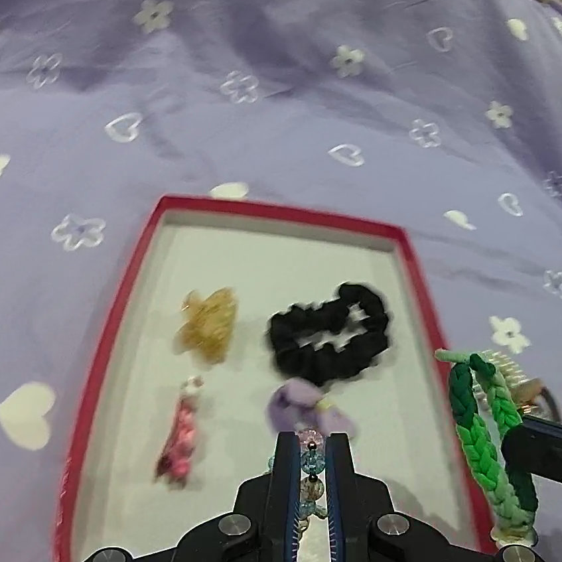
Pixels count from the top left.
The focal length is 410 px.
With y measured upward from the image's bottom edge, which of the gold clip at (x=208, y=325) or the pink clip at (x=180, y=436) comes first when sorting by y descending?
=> the gold clip
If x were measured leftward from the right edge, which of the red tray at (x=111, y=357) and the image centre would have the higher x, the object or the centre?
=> the object
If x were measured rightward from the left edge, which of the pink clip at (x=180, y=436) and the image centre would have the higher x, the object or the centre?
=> the centre
